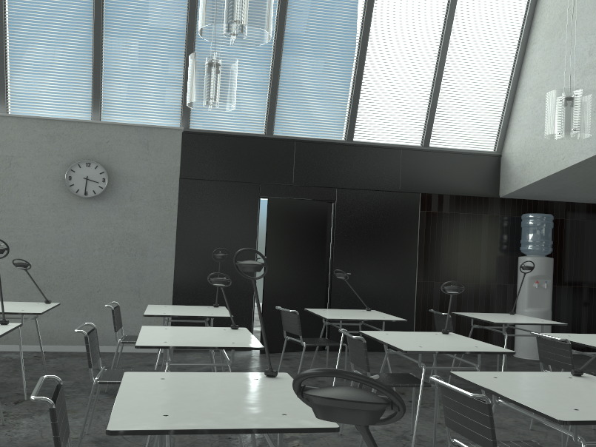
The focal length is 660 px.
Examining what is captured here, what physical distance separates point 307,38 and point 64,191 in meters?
3.23

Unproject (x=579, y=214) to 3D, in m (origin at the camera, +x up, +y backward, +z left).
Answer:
(0.12, -8.60, -3.68)

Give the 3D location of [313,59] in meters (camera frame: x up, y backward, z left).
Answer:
(1.91, -7.70, -0.18)

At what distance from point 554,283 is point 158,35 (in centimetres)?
578

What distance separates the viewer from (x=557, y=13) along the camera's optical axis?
7.46m

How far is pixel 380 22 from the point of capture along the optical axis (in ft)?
25.3

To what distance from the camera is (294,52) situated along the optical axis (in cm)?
762

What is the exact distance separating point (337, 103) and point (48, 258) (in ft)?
12.3

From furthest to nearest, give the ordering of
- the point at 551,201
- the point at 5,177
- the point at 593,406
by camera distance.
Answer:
the point at 551,201, the point at 5,177, the point at 593,406

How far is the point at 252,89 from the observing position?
7.68 meters

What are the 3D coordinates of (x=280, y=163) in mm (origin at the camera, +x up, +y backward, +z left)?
(709, -7828, 212)

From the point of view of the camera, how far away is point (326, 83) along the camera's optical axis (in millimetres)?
7808

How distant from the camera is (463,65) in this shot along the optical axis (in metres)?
8.03

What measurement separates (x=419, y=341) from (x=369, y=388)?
5.95ft

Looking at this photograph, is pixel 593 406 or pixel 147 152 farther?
pixel 147 152

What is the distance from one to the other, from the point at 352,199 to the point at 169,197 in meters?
2.19

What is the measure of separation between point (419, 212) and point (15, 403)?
514 centimetres

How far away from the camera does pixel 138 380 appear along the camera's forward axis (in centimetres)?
259

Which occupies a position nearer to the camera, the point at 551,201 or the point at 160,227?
the point at 160,227

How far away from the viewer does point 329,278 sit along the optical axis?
7.96m

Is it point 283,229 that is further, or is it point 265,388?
point 283,229

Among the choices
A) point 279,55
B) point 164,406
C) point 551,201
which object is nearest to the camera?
point 164,406

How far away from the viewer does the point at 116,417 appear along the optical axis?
6.65ft
